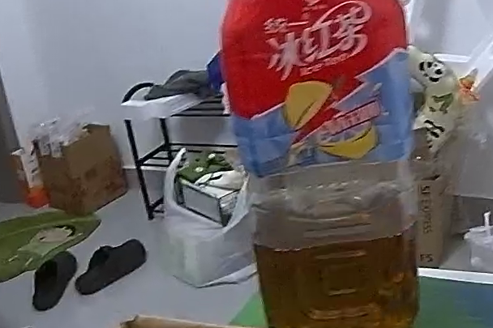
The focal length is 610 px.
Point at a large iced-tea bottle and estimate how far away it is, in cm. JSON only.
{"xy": [313, 28], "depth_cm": 30.1}
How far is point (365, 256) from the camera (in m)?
0.364
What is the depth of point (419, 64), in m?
1.440
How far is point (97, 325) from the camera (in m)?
1.689
